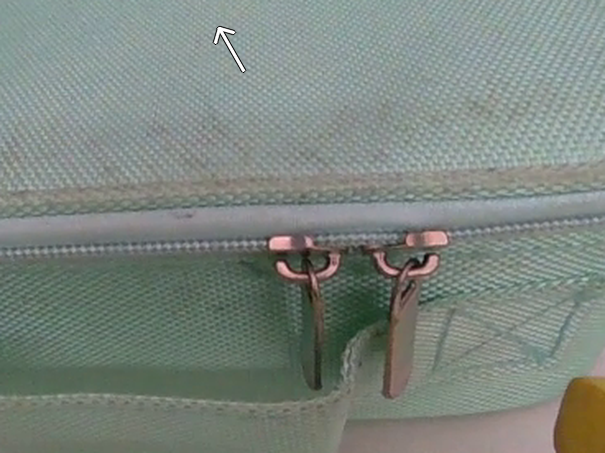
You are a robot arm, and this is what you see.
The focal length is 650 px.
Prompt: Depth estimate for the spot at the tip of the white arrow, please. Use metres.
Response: 0.149 m.

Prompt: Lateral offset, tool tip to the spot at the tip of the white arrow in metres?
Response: 0.002 m to the left.

